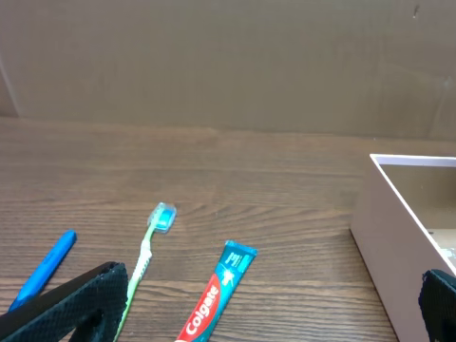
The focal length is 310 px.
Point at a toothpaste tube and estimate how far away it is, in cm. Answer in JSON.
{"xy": [238, 255], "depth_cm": 31.5}
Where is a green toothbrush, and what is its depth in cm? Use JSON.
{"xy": [162, 215], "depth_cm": 35.8}
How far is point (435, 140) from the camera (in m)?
0.647
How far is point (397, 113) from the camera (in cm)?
61.2
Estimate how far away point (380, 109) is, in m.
0.607
